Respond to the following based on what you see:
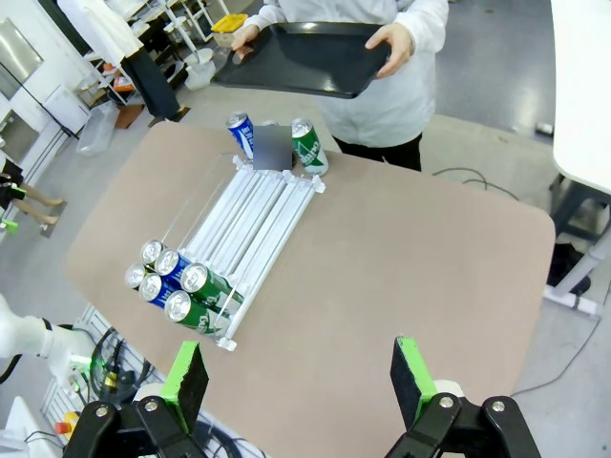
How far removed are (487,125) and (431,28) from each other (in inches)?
56.14

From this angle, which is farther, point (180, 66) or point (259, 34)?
point (180, 66)

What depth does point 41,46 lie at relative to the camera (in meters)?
2.686

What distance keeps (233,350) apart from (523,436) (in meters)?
0.593

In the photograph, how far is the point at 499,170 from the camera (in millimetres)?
1578

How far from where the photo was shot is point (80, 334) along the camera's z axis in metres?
0.886

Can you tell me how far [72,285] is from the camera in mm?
2218

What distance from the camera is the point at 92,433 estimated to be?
7.5cm

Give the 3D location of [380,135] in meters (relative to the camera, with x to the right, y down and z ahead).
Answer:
(0.204, -0.279, 0.913)

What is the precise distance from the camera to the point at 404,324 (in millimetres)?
542

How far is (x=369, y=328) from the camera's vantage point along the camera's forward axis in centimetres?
55.7

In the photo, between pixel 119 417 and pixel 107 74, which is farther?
pixel 107 74

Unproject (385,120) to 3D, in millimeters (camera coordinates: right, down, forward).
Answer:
(202, -299, 841)

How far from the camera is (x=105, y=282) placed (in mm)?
805

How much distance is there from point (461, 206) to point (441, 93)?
1.651 m

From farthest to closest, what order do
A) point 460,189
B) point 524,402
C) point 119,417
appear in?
point 524,402
point 460,189
point 119,417

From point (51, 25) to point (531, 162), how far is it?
4729 mm

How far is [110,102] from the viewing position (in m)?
3.095

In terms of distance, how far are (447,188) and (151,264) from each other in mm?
581

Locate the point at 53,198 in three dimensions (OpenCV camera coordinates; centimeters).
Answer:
(-260.1, -39.9, 291.6)

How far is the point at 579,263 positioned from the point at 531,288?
2.355ft

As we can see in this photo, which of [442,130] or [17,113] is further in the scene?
[17,113]

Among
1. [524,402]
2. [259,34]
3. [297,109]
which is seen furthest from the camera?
[297,109]
